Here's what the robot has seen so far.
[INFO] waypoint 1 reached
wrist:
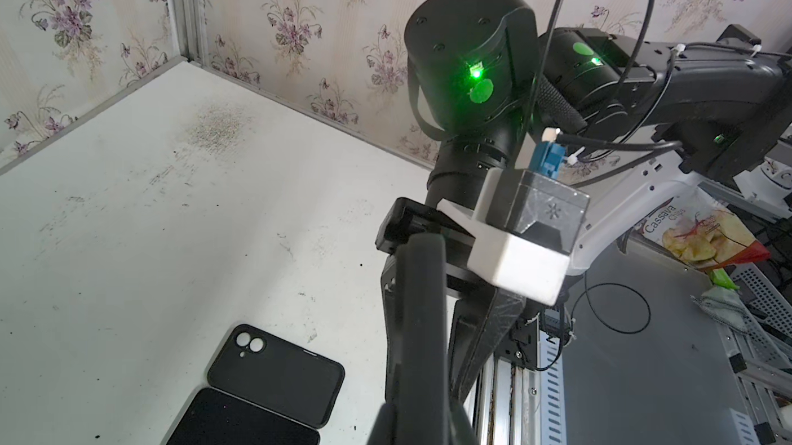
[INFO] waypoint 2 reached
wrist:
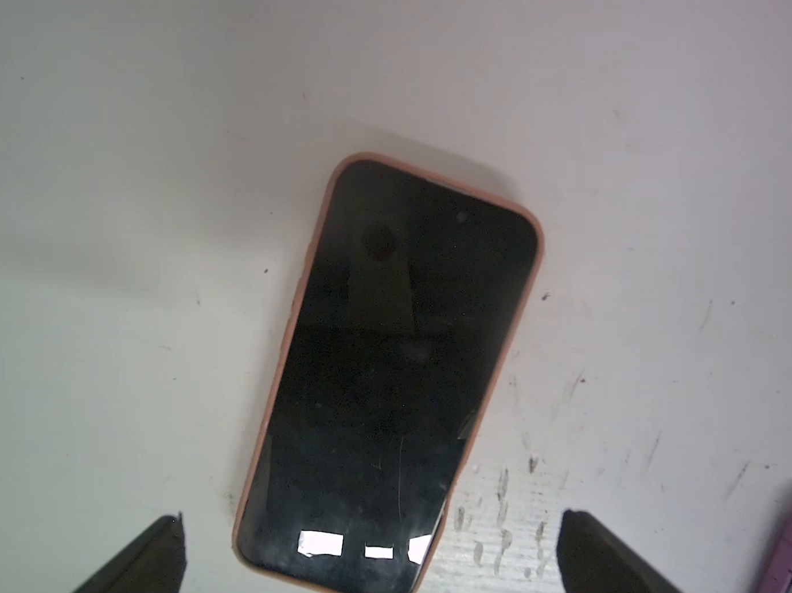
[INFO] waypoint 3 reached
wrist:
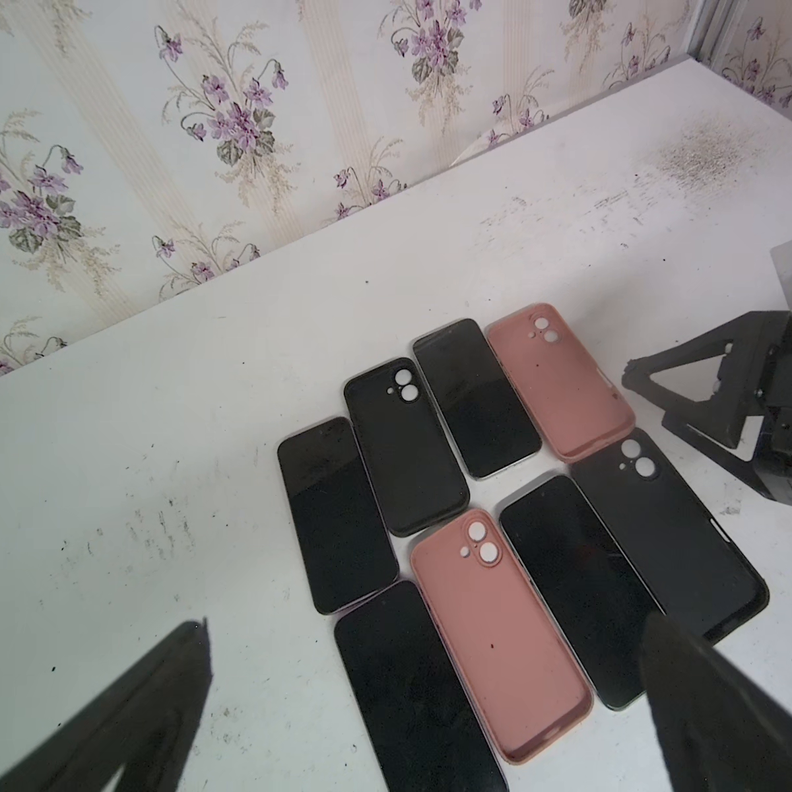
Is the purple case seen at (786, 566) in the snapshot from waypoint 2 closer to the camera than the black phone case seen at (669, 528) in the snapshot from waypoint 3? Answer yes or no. yes
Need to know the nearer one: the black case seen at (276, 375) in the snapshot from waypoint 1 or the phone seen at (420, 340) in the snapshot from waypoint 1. the phone
